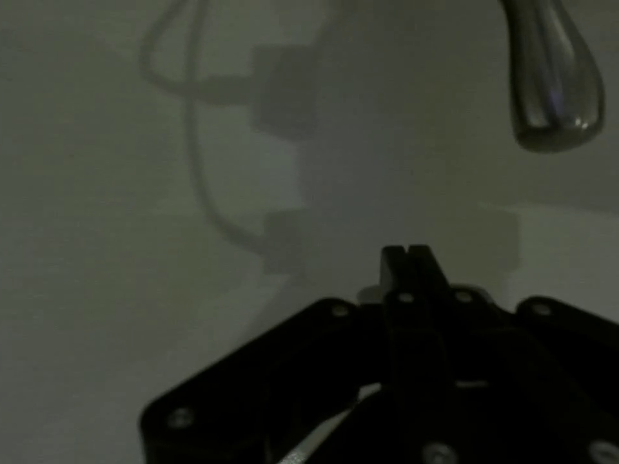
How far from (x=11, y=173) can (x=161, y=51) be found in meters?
0.103

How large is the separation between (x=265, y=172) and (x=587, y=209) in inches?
7.02

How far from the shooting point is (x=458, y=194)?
10.08 inches

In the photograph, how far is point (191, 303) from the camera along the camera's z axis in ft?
0.825

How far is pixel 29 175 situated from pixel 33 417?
4.99 inches

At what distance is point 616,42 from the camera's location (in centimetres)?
26.3

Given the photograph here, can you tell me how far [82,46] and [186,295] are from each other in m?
0.145

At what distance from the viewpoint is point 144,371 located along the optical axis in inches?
9.82

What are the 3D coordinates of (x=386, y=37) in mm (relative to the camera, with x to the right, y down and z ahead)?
(43, -107, 261)

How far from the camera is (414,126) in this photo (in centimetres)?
25.8

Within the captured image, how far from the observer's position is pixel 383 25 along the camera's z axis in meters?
0.261

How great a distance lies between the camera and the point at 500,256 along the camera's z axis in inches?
10.04

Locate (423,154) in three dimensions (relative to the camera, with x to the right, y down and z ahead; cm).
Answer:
(6.2, -4.3, 25.7)

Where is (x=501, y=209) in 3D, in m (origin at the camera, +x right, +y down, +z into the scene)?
(0.106, -0.013, 0.256)

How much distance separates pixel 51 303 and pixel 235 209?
108 mm

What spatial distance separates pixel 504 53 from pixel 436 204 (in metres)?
0.093

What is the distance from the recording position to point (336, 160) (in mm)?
257

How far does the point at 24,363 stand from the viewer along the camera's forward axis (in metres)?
0.251
